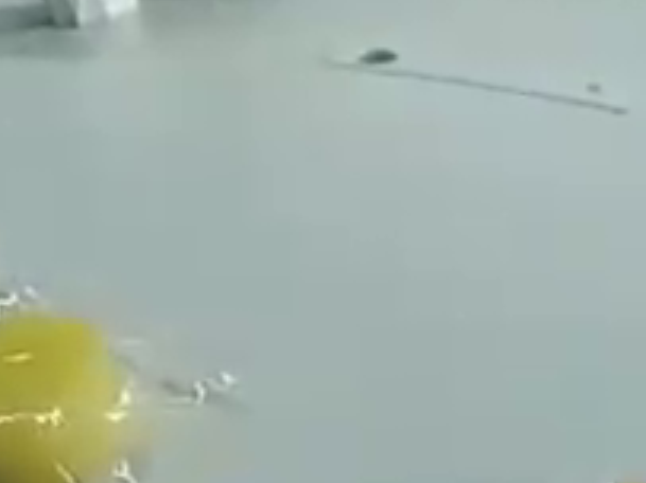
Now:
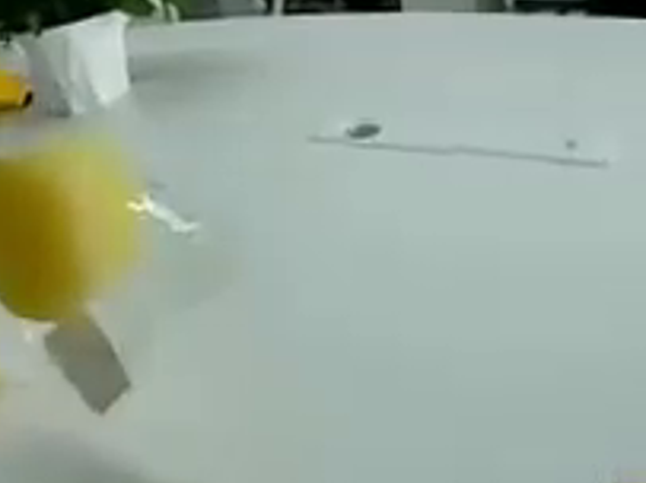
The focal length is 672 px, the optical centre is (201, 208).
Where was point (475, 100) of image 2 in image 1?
[497, 38]
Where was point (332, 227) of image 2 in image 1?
[338, 151]
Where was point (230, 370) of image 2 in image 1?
[217, 292]
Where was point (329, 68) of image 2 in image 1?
out of view
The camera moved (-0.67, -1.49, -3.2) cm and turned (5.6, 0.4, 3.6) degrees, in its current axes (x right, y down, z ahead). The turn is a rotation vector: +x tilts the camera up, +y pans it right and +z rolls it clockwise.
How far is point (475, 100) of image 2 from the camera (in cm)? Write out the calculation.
Same point in image 1: (497, 38)
Lens distortion: too large to triangulate
Depth ≈ 68.4 cm
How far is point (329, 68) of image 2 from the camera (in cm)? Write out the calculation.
Same point in image 1: out of view, so can't triangulate
Depth ≈ 89.4 cm
